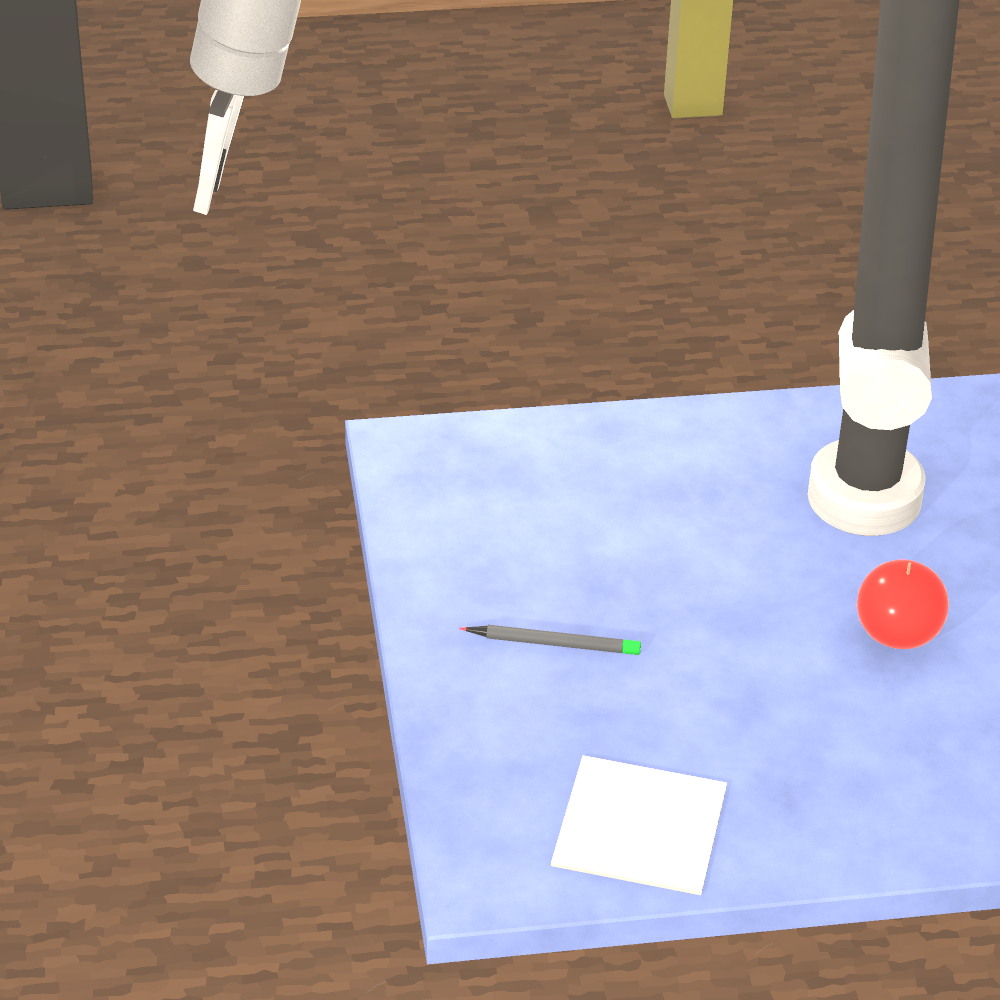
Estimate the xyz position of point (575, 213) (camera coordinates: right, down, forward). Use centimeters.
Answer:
(10.4, -39.3, 360.9)

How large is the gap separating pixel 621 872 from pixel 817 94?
2.195m

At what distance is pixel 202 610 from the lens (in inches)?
117.77

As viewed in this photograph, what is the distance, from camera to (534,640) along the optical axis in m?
2.047

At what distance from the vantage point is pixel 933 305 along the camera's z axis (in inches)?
136.56

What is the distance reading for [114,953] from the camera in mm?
2613

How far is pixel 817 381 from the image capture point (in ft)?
10.956

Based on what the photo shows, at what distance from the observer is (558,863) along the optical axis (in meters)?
1.879

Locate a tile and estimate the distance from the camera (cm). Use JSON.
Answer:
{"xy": [640, 825], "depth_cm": 190.8}

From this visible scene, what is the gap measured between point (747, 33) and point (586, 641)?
2.127 metres

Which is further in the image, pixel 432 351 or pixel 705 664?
pixel 432 351

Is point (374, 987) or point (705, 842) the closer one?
point (705, 842)

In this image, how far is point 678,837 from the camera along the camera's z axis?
1.900 metres

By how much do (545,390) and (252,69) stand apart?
141.2cm

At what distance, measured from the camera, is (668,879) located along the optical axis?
1.870 m

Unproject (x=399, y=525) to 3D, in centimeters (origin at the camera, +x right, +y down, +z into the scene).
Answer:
(-8.2, 2.1, 215.6)

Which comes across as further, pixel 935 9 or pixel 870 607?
pixel 870 607

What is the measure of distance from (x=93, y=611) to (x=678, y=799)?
1.216 meters
